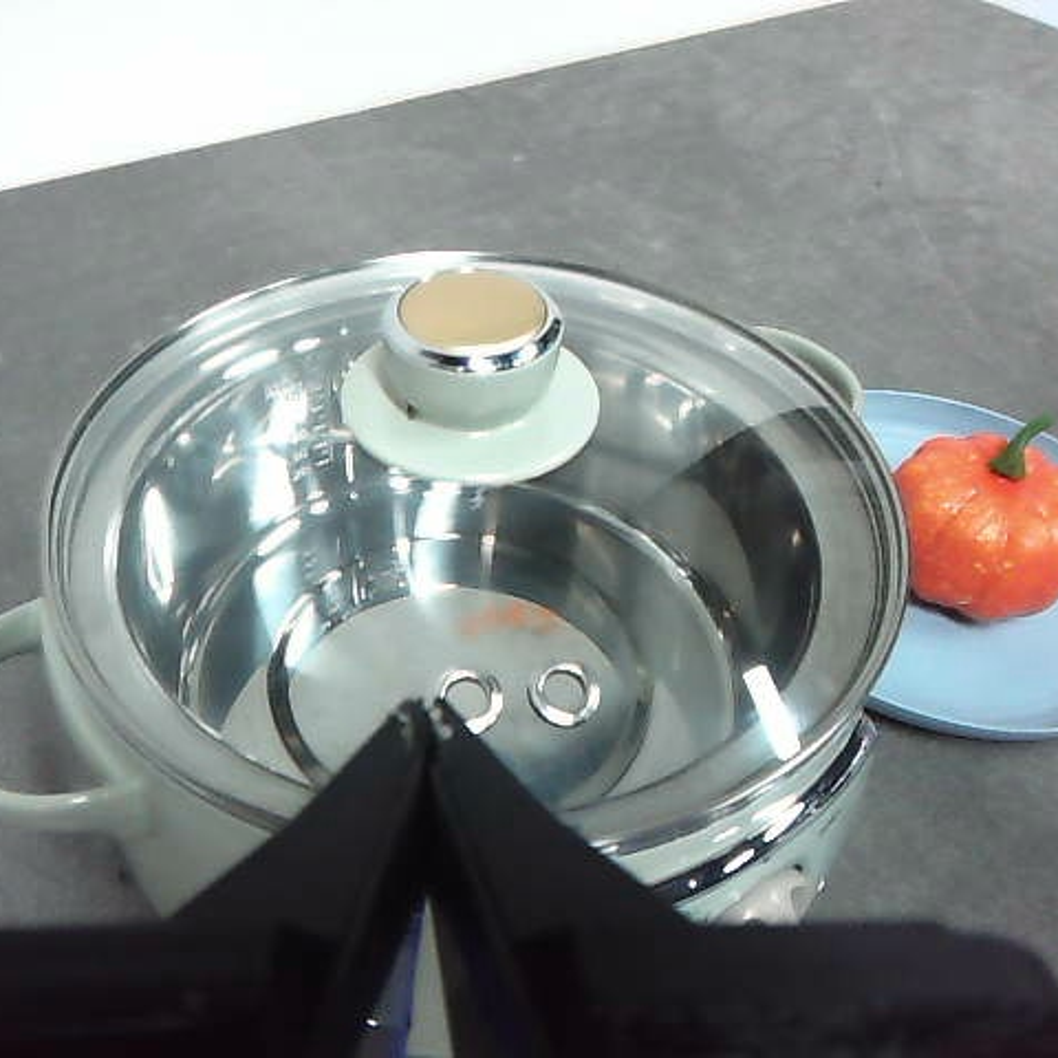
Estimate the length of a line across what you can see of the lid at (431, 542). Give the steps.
Actual span: about 23.2 cm
Opposite edges: (48, 518), (904, 572)
Apparent span = sqrt((904 - 48)^2 + (572 - 518)^2) = 858 px
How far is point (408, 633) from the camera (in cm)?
39.1
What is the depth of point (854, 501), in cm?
28.0
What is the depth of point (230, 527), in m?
0.346
